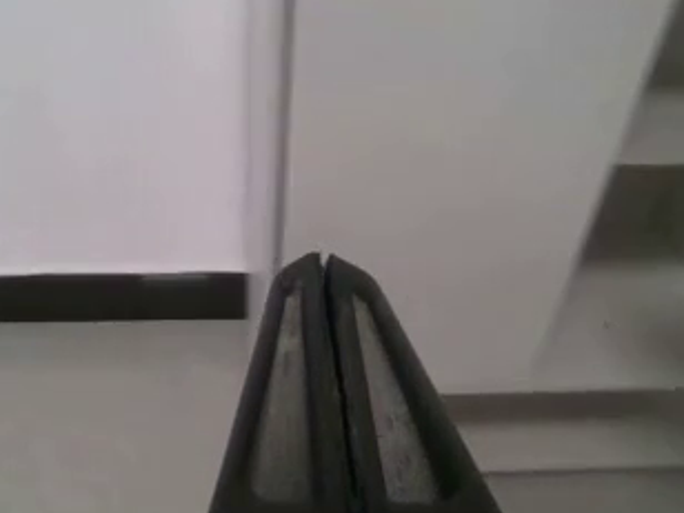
The spot at (x=489, y=125) is how far from the camera? -> 480 millimetres
does pixel (x=440, y=187) sit closer to the lens than pixel (x=147, y=154) does -> Yes
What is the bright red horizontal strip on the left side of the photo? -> The horizontal strip on the left is black, not red, and it's unclear what it is.
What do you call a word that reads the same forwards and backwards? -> A word that reads the same both ways is called a palindrome.
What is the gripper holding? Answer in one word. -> Nothing
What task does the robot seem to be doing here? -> The task isn't clear, but the gripper seems to be moving near some pale panels and shelf-like ledges.
